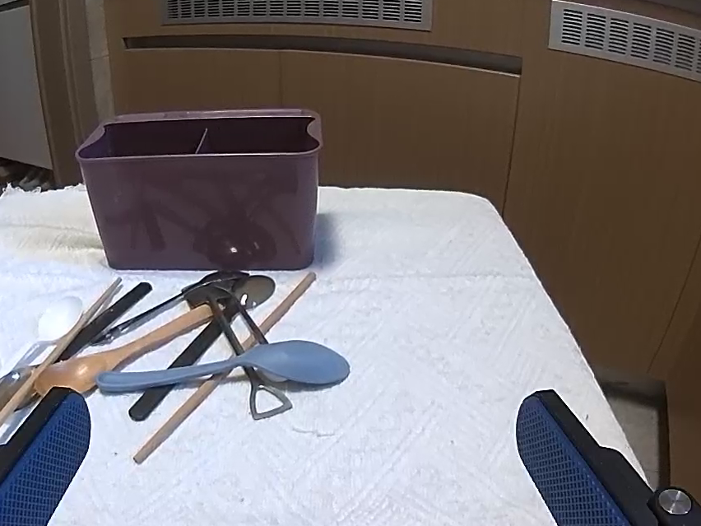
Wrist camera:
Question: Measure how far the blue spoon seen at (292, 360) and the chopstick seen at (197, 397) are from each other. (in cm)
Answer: 6.2 cm

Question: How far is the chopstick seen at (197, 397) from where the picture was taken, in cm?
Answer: 29.2 cm

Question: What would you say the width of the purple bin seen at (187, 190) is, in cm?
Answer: 18.3 cm

